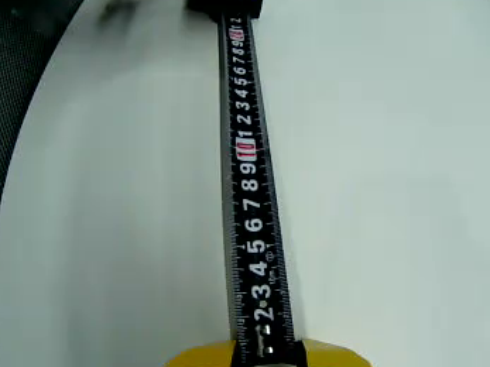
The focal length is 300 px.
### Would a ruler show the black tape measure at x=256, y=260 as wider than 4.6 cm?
no

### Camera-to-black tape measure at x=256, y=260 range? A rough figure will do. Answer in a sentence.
The scene depth at the black tape measure at x=256, y=260 is 13 cm.

